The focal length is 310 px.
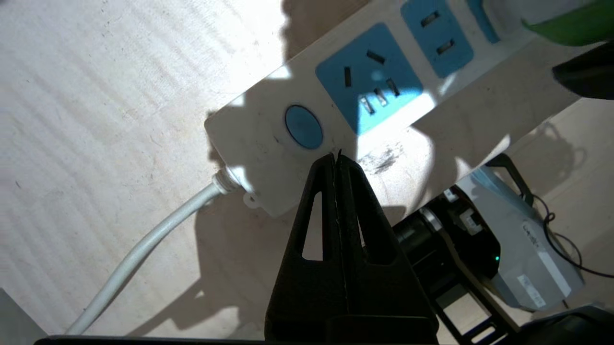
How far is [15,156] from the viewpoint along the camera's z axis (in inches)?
6.56

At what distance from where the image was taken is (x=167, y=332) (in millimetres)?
186

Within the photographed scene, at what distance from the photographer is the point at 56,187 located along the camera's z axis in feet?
0.555

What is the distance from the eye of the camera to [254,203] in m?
0.174

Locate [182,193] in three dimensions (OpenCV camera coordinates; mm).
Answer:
(-68, 11, 174)

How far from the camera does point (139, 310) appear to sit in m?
0.177

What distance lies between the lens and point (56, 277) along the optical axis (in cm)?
17.2

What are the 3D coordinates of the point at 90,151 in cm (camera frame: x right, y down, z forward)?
(-11.6, -1.1, 16.9)

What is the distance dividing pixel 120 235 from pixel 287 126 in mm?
112

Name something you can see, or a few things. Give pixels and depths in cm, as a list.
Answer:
- blue button (303,127): 15.3 cm
- bench (95,95): 16.7 cm
- power strip (384,95): 15.3 cm

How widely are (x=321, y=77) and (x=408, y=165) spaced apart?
7.2 centimetres

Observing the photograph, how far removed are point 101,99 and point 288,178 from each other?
109mm

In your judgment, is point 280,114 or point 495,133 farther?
point 495,133

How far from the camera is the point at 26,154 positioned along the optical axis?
167 millimetres

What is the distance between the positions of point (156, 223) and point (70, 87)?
0.277 feet

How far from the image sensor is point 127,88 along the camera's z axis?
0.551 feet
